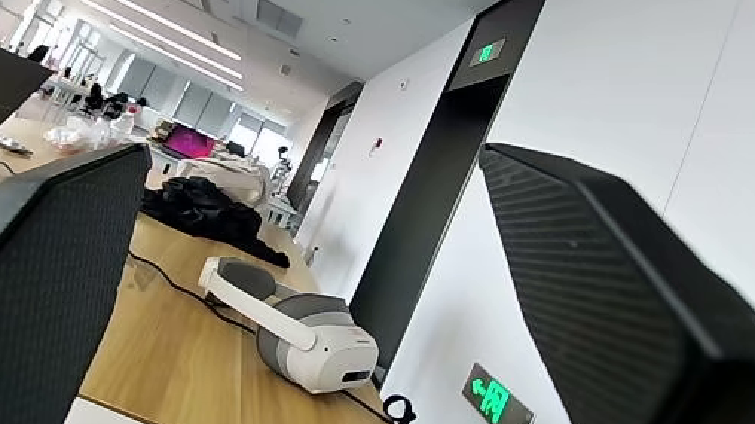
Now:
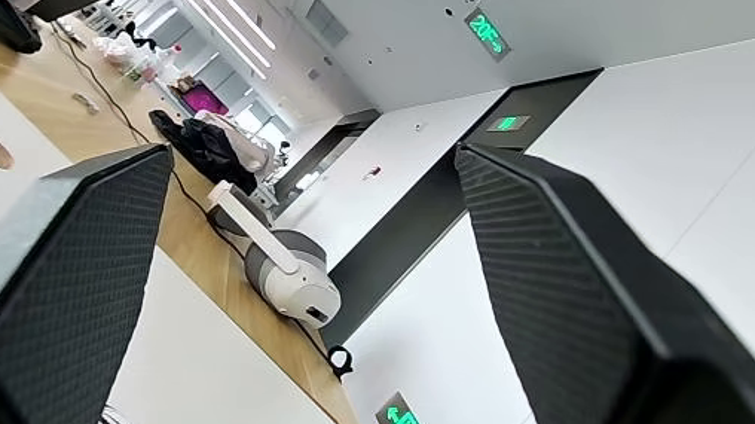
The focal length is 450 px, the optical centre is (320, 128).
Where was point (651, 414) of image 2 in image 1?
on the gripper
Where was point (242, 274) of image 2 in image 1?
[259, 361]
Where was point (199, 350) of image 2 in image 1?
out of view
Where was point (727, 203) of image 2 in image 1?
[733, 63]
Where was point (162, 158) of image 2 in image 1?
on the gripper
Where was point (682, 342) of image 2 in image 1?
on the gripper
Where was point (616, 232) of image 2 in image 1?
on the gripper
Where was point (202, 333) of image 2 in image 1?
out of view
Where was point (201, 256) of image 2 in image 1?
[201, 374]
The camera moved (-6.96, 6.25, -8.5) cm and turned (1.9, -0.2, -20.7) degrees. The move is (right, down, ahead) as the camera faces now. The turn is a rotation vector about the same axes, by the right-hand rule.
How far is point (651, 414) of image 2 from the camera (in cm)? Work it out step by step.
Same point in image 1: it moves with the camera, so can't triangulate
Depth by eye ≈ 5.2 cm
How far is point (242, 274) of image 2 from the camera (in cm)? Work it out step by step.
Same point in image 1: (259, 361)
Lens distortion: small
Without the rotation = (259, 361) rotated by (-1.9, 0.2, 20.7) degrees = (177, 343)
Disparity in y = 343 - 274 = 69 px
Pixels from centre = 343 - 128 = 215 px
Depth = (focal length × move down - pixels from centre × move ahead) / disparity = (450 × 6.25 - 215 × (-8.5)) / 69 = (2812.5 - (-1827.5)) / 69 = 4640 / 69 = 67.2 cm
